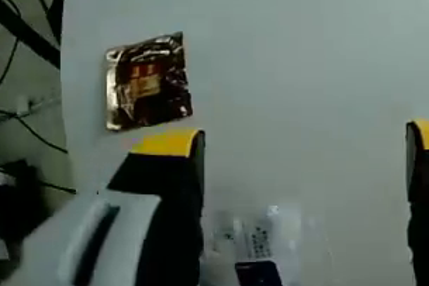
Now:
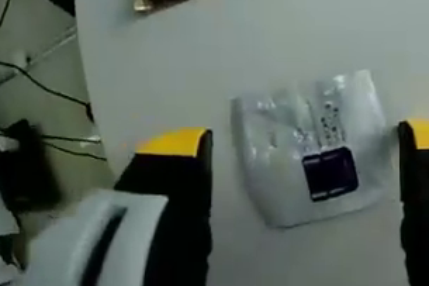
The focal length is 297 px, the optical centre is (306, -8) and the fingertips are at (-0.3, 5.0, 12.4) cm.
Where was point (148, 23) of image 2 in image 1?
[119, 139]
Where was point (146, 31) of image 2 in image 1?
[117, 147]
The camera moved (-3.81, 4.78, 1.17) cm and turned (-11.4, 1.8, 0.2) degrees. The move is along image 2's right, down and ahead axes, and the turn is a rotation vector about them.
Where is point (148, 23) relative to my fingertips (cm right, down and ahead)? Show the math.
In image 1: (119, 139)
Lens distortion: too large to triangulate
Depth ≈ 14.2 cm
Right of the camera ≈ -8.5 cm
Down from the camera ≈ 1.7 cm
Offset = (right, down, depth) - fingertips = (-8.5, 1.7, 14.2) - (-0.3, 5.0, 12.4) = (-8.2, -3.3, 1.8) cm
If I closed now, would that point be between the fingertips? no
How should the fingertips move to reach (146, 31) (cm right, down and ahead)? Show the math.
In image 1: (117, 147)
Lens distortion: too large to triangulate
Depth ≈ 14.0 cm
Right of the camera ≈ -8.4 cm
Down from the camera ≈ 2.1 cm
Offset = (right, down, depth) - fingertips = (-8.4, 2.1, 14.0) - (-0.3, 5.0, 12.4) = (-8.1, -2.9, 1.6) cm
If I closed now, would that point be between the fingertips? no
